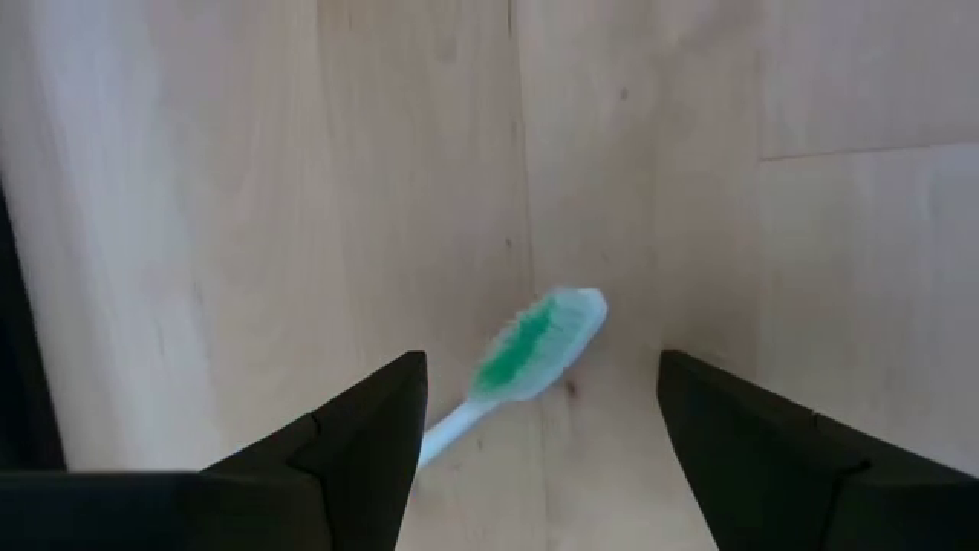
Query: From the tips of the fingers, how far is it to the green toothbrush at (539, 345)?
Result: The green toothbrush at (539, 345) lies roughly 0.2 inches from the fingertips.
